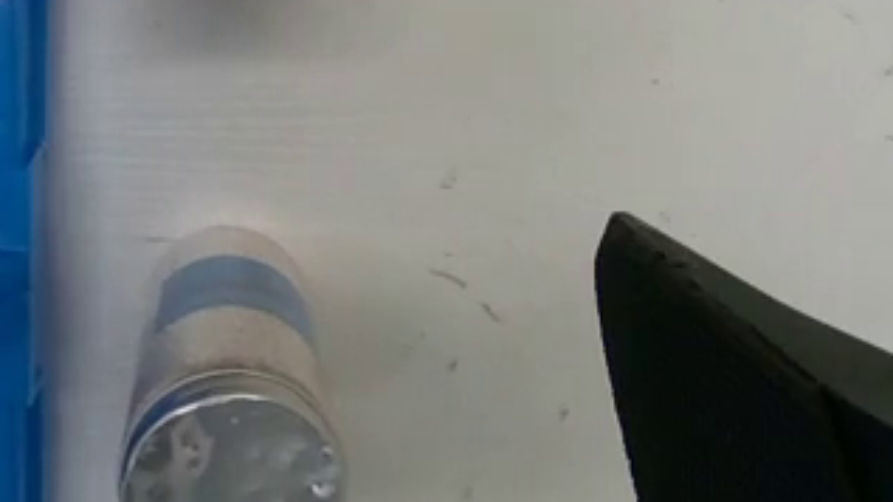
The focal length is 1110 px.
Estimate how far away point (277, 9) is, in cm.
40.5
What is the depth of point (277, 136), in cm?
41.3
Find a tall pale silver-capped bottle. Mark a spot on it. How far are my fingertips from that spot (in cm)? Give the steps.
Where the fingertips would meet: pixel (263, 238), depth ~ 14.9 cm
Tall pale silver-capped bottle: pixel (232, 452), depth ~ 27.4 cm
Ahead = object depth - fingertip depth = 27.4 - 14.9 = 12.5 cm
Right of the fingertips ~ -1.3 cm
Down from the fingertips ~ 6.7 cm
Distance = sqrt(ahead**2 + right**2 + down**2) = sqrt(12.5**2 + (-1.3)**2 + 6.7**2) = 14.2 cm
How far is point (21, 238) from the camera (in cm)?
35.5
